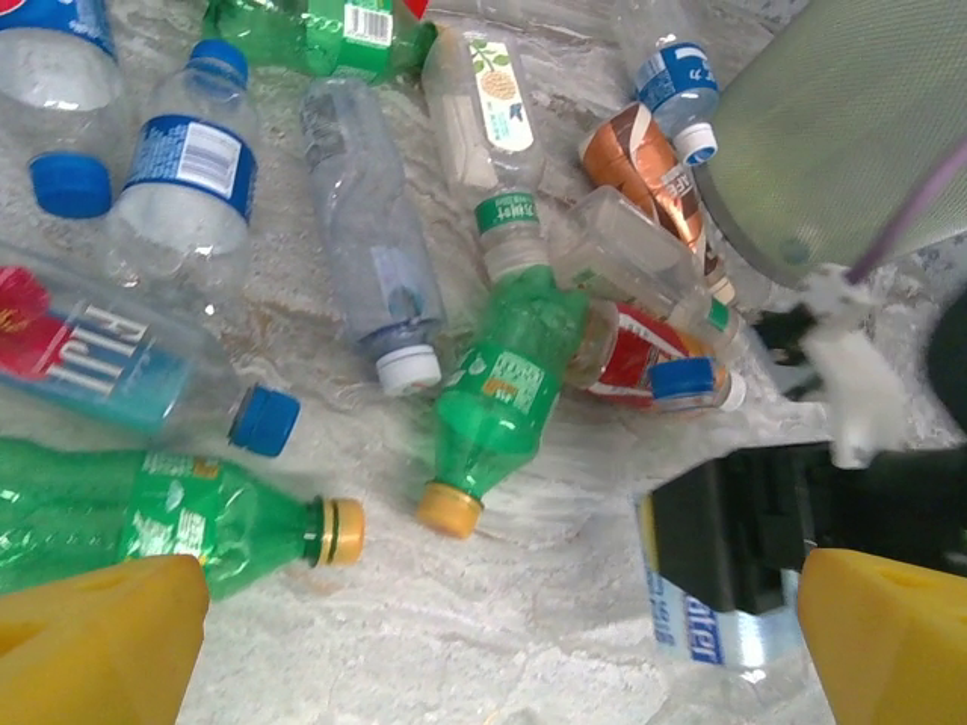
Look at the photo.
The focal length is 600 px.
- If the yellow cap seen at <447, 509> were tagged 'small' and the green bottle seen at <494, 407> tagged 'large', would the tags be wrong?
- no
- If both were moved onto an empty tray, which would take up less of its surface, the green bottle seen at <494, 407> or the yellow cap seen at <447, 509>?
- the yellow cap
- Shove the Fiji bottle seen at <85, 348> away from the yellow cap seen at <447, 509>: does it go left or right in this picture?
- left
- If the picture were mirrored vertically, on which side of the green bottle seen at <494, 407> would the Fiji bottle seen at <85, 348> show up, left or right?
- left
